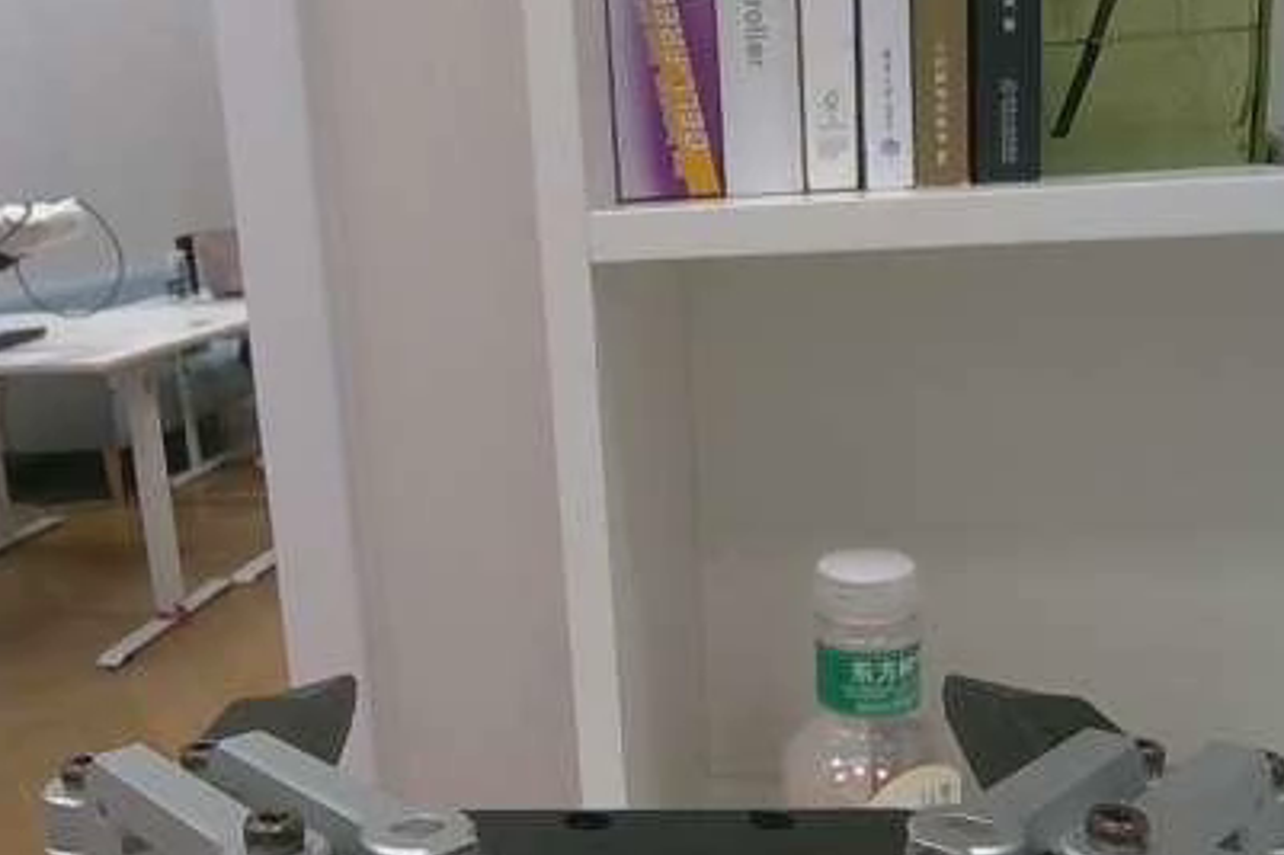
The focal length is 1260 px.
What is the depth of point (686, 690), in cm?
66.7
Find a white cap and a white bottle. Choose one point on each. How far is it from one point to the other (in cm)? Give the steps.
White cap: pixel (862, 584), depth ≈ 47.7 cm
White bottle: pixel (878, 744), depth ≈ 48.5 cm
Gap in the image plane ≈ 6.3 cm
Depth gap = 48.5 − 47.7 = 0.8 cm
Distance = √(gap in the image plane² + depth gap²) = √(6.3² + 0.8²) = 6.4 cm
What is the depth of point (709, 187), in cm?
49.6
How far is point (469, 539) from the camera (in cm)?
75.4
